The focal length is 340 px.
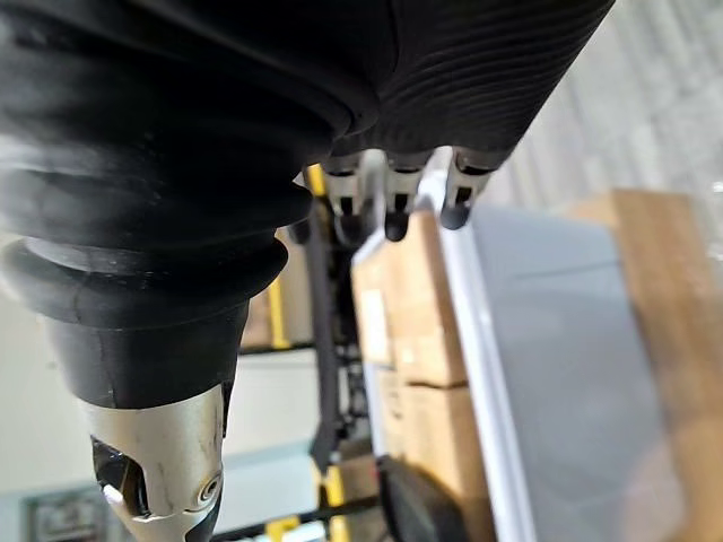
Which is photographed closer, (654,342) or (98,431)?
(98,431)

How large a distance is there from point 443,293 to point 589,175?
494mm

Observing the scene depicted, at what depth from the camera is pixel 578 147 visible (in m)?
0.684

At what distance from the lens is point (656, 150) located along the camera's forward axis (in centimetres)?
55.3

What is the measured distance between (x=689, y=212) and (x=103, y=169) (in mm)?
732

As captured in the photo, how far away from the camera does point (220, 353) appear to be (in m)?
0.065

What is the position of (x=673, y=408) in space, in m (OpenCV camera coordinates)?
(0.464, 0.177, 0.491)

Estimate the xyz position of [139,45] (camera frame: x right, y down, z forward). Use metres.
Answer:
(-0.022, -0.024, 0.034)

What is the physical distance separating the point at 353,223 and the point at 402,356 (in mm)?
328

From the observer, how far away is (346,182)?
0.128 meters

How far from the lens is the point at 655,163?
55.7 cm

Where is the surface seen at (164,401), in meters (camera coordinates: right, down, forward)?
(-0.034, 0.021, 0.062)

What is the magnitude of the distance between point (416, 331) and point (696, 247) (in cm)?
46.4

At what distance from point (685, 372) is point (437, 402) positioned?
1.335 ft

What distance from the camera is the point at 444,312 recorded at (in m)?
0.400

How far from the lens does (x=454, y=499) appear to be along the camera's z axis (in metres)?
0.397

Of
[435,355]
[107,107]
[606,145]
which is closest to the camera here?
[107,107]

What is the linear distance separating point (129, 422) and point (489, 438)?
400 mm

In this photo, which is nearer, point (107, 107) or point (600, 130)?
point (107, 107)

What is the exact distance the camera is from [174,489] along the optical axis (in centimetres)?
7.5

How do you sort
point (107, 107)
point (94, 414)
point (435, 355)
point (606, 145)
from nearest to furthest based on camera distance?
point (107, 107) < point (94, 414) < point (435, 355) < point (606, 145)

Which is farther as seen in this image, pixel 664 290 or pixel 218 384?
pixel 664 290

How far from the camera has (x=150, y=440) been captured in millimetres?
65
